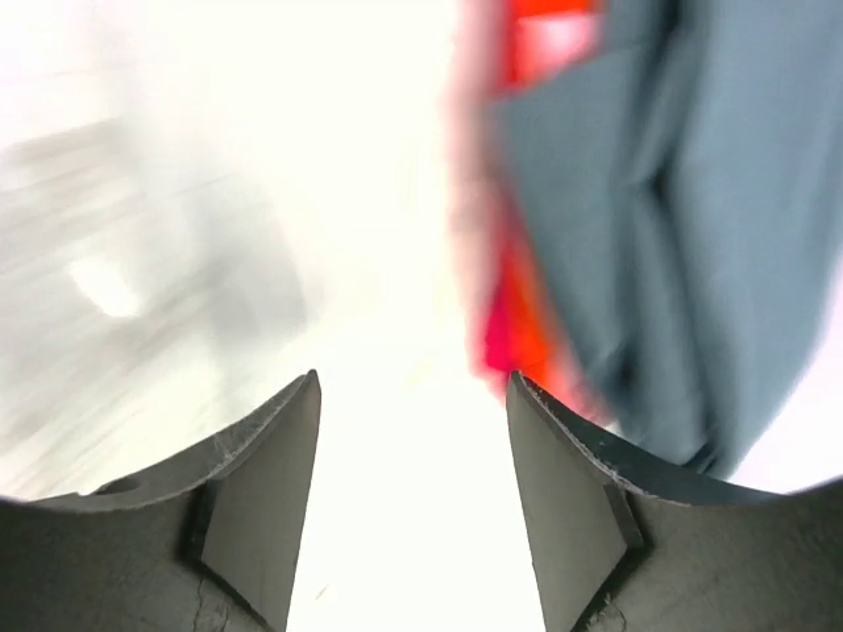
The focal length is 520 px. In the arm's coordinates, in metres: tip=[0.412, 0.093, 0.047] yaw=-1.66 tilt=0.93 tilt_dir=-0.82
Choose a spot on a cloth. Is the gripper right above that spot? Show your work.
Cloth: pixel (675, 165)
Where the gripper would land: (340, 360)
Offset right in the picture ≈ 0.078 m
Offset up in the picture ≈ 0.063 m
Picture right, in the arm's axes = (cos(yaw), sin(yaw)) = (cos(-1.66), sin(-1.66)) = (-0.089, -0.996)
Picture up, in the arm's axes = (-sin(yaw), cos(yaw)) = (0.996, -0.089)
Move = offset right · picture right + offset up · picture up = 0.078 · (-0.089, -0.996) + 0.063 · (0.996, -0.089) = (0.056, -0.083) m
Goal = tip + move = (0.412, 0.093) + (0.056, -0.083) = (0.468, 0.010) m
Length of the move = √(0.056² + (-0.083)²) = 0.100 m
Lined up (within 0.02 m)? 0.100 ≥ 0.02, so no
